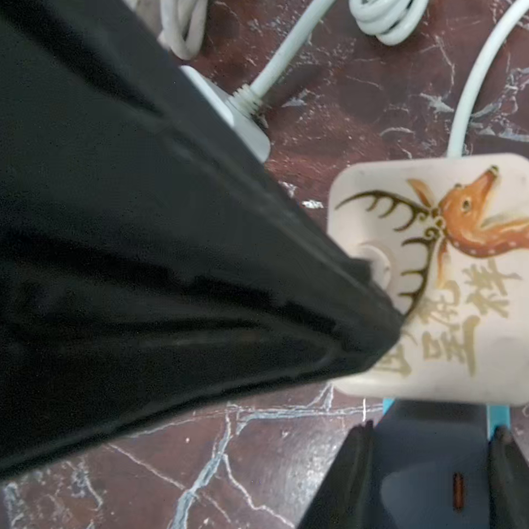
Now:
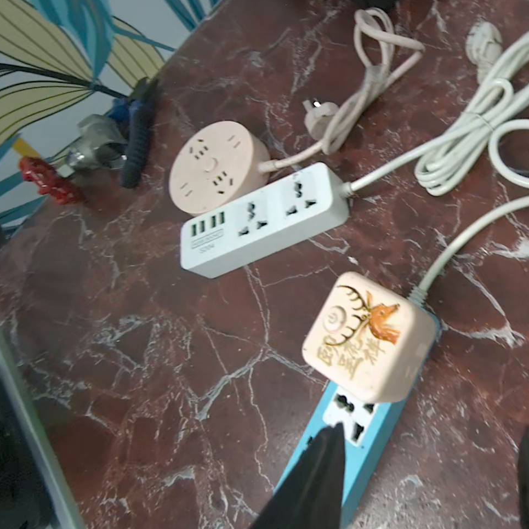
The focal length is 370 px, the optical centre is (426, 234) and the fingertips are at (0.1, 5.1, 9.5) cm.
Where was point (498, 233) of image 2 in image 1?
[519, 53]
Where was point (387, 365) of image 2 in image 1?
out of view
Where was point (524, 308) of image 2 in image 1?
out of view
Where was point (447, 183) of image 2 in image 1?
[409, 12]
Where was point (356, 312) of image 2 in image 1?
[408, 233]
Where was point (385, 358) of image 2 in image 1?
[528, 286]
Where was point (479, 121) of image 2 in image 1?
out of view
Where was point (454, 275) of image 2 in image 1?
[484, 144]
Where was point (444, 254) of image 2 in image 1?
[456, 122]
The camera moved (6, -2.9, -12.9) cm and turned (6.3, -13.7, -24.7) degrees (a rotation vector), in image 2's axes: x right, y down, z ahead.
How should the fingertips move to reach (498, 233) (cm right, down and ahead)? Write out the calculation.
Same point in image 1: (519, 53)
Lens distortion: small
Without the rotation = (519, 53) rotated by (-6.3, 13.7, 24.7) degrees = (679, 160)
Shift in x = 679 - 498 = 181 px
Pixels from centre = 679 - 426 = 253 px
Depth = (focal length × move right - pixels from centre × move ahead) / shift = (370 × 6 - 253 × (-12.9)) / 181 = (2220 - (-3263.7)) / 181 = 5483.7 / 181 = 30.3 cm
Right of the camera = (x - centre x) × depth / focal length = (498 - 426) × 30.3 / 370 = 5.9 cm
Down from the camera = (y - centre y) × depth / focal length = (233 - 234) × 30.3 / 370 = -0.1 cm
From the fingertips = (right, down, depth) - fingertips = (5.9, -0.1, 30.3) - (0.1, 5.1, 9.5) = (5.8, -5.2, 20.8) cm
Between the fingers? no
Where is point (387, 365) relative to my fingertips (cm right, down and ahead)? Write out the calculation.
Same point in image 1: out of view, so can't triangulate
Depth by eye ≈ 20.4 cm
Right of the camera ≈ -2.1 cm
Down from the camera ≈ 6.7 cm
From the fingertips = (right, down, depth) - fingertips = (-2.1, 6.7, 20.4) - (0.1, 5.1, 9.5) = (-2.2, 1.6, 10.9) cm
Between the fingers? no
